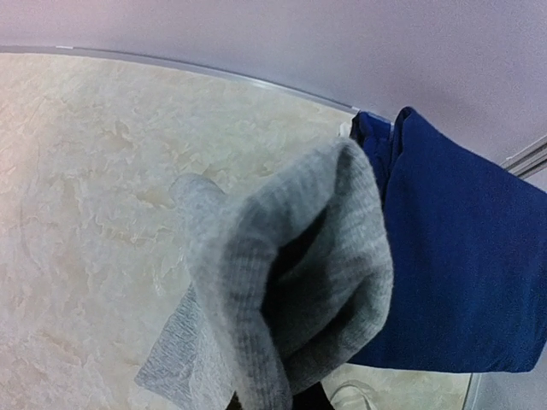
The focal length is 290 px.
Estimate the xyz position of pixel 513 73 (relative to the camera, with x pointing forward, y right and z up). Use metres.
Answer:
(0.234, 0.275, 0.151)

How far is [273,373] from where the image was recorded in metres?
0.067

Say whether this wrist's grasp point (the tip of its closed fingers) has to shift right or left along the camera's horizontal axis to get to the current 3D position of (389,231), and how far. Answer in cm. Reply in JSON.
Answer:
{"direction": "right", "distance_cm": 8.0}

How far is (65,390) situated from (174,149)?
12.20 inches

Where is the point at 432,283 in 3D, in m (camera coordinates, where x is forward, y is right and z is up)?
(0.187, 0.116, -0.058)

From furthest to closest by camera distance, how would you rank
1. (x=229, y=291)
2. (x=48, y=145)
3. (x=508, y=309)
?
(x=48, y=145)
(x=508, y=309)
(x=229, y=291)

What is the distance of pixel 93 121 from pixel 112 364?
0.959 ft

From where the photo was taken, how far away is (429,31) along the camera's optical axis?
23.7 cm

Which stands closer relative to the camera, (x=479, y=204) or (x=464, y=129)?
(x=479, y=204)

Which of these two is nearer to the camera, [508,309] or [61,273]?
[508,309]

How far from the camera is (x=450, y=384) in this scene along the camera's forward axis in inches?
10.64

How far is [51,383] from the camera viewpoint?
0.705 ft

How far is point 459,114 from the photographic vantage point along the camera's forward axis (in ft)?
1.079

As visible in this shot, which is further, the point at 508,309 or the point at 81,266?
the point at 81,266

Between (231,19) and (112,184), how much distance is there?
9.22 inches

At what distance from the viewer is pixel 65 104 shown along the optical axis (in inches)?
12.64

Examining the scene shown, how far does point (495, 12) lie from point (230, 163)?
331 millimetres

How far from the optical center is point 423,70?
0.287 m

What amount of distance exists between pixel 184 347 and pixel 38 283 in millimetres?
194

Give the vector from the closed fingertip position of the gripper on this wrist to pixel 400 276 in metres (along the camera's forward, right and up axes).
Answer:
(0.095, 0.087, 0.002)

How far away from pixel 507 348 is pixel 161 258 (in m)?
0.348

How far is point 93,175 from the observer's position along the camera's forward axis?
0.974 feet

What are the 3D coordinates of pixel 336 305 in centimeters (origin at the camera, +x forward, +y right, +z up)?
(8.1, 1.8, -3.0)

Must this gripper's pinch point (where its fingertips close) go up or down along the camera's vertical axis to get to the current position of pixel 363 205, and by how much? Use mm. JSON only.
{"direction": "up", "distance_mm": 52}

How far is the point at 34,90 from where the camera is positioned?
1.059ft

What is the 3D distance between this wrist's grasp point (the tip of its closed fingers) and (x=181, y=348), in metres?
0.180

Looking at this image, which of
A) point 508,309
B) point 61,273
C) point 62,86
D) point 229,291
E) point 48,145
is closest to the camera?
point 229,291
